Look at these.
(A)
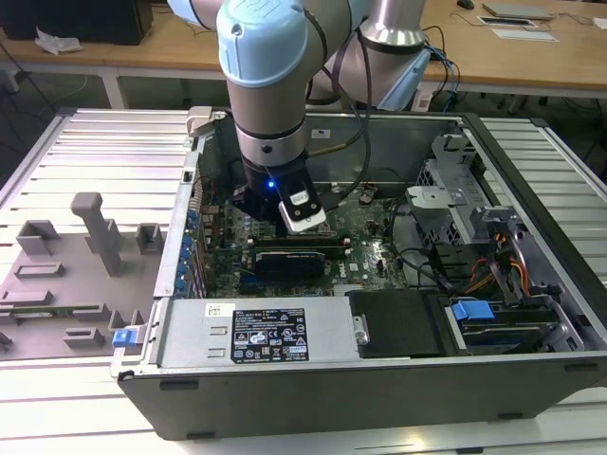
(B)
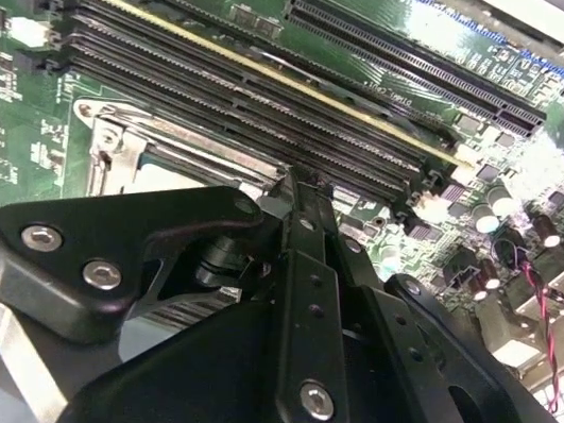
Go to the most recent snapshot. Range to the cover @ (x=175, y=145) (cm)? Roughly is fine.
Approximately 16 cm
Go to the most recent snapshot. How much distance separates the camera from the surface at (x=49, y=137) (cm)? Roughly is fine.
Approximately 17 cm
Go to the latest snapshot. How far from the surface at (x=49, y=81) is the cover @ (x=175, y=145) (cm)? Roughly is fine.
Approximately 5 cm
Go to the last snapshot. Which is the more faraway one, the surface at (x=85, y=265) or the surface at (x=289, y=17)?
The surface at (x=289, y=17)
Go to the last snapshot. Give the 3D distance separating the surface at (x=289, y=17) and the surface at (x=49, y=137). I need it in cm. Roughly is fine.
Approximately 11 cm
